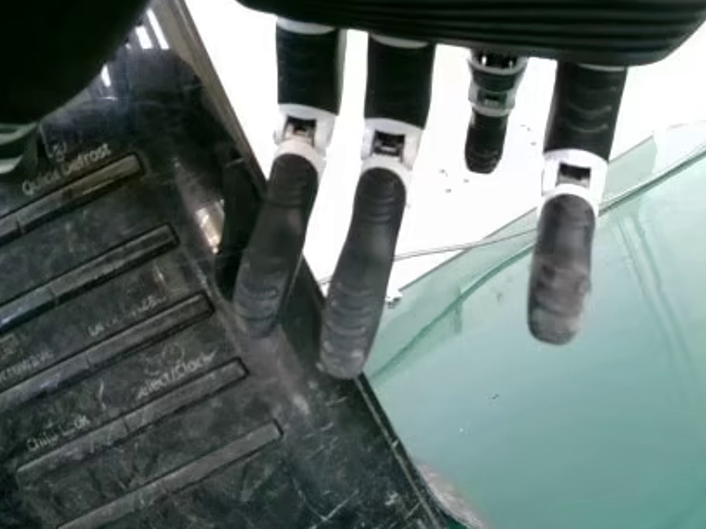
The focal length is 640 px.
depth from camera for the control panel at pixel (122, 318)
Roughly 6 in.
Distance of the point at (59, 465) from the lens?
Its depth is about 5 in.
